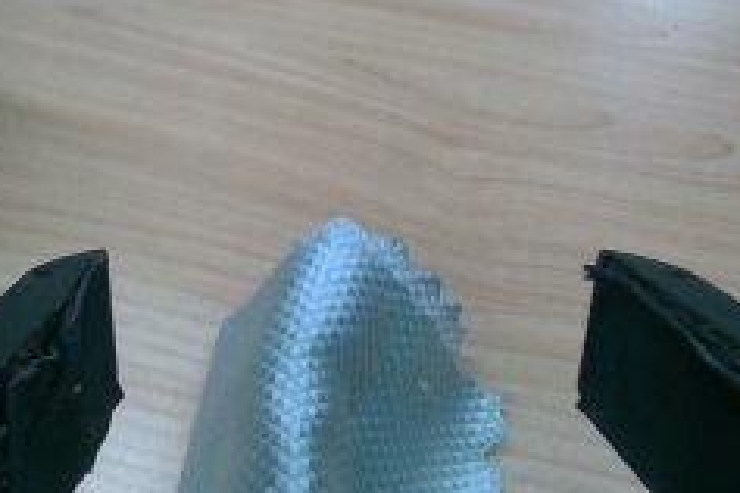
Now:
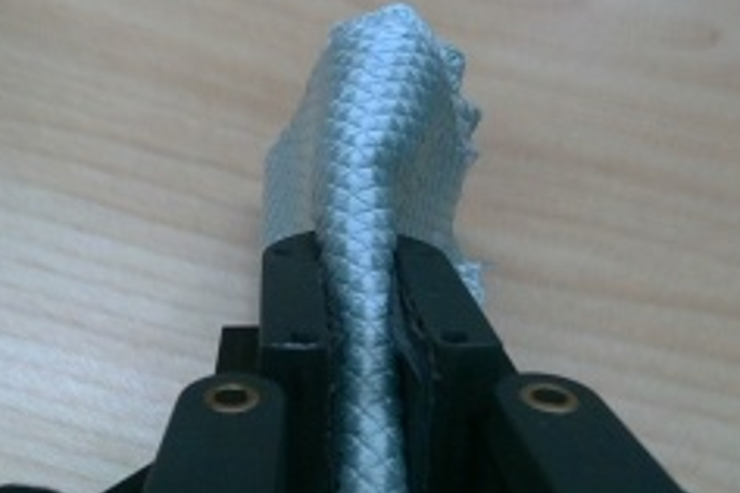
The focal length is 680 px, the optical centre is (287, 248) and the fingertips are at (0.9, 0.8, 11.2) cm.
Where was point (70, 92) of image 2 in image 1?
[182, 207]
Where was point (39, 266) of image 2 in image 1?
[164, 351]
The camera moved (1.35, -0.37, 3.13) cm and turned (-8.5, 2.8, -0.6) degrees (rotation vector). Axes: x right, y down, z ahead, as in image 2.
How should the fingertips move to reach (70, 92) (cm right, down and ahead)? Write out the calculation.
Match in image 1: (182, 207)
Lens distortion: small
Without the rotation = (182, 207) rotated by (8.5, -2.8, 0.6) degrees = (146, 102)
Disparity in x = 146 − 70 = 76 px
Pixels from centre = 146 − 287 = -141 px
Depth = (focal length × move right − pixels from centre × move ahead) ÷ disparity = (680 × 1.35 − (-141) × 3.13) ÷ 76 = (918 − (-441.33)) ÷ 76 = 1359.33 ÷ 76 = 17.9 cm
Right of the camera = (x − centre x) × depth ÷ focal length = (70 − 287) × 17.9 ÷ 680 = -5.7 cm
Down from the camera = (y − centre y) × depth ÷ focal length = (92 − 248) × 17.9 ÷ 680 = -4.1 cm
Offset = (right, down, depth) − fingertips = (-5.7, -4.1, 17.9) − (0.9, 0.8, 11.2) = (-6.6, -4.9, 6.7) cm
Between the fingers? no
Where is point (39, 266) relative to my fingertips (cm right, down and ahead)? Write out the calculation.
Match in image 1: (164, 351)
Lens distortion: small
Without the rotation = (164, 351) rotated by (8.5, -2.8, 0.6) degrees = (130, 248)
Disparity in x = 130 − 39 = 91 px
Pixels from centre = 130 − 287 = -157 px
Depth = (focal length × move right − pixels from centre × move ahead) ÷ disparity = (680 × 1.35 − (-157) × 3.13) ÷ 91 = (918 − (-491.41)) ÷ 91 = 1409.41 ÷ 91 = 15.5 cm
Right of the camera = (x − centre x) × depth ÷ focal length = (39 − 287) × 15.5 ÷ 680 = -5.7 cm
Down from the camera = (y − centre y) × depth ÷ focal length = (266 − 248) × 15.5 ÷ 680 = 0.4 cm
Offset = (right, down, depth) − fingertips = (-5.7, 0.4, 15.5) − (0.9, 0.8, 11.2) = (-6.6, -0.4, 4.3) cm
Between the fingers? no
